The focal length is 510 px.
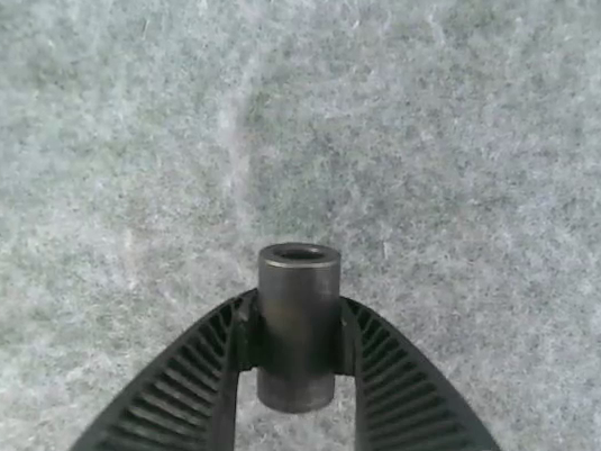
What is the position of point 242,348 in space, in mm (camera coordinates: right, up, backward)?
(-14, -28, -119)

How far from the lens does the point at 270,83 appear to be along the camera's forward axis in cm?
15.6

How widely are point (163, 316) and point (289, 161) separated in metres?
0.06

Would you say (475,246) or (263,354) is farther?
(475,246)

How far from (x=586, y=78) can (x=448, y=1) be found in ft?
0.16

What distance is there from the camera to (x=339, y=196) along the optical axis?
156mm

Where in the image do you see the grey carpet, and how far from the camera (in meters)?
(466, 126), 0.154 meters

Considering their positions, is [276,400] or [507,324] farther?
[507,324]

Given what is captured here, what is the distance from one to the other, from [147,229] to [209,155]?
0.097ft

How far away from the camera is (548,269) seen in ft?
0.51

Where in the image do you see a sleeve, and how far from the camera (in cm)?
[299, 296], 11.8 cm

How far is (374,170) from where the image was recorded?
155 mm

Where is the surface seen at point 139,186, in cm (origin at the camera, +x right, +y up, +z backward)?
(-4.9, 1.2, -15.9)

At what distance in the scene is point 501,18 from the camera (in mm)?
152

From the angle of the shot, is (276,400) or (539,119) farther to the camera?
(539,119)

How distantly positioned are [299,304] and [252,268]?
4.2cm

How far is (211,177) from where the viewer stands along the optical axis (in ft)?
0.52

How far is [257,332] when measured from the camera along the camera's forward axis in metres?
0.12

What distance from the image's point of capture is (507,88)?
0.15 metres
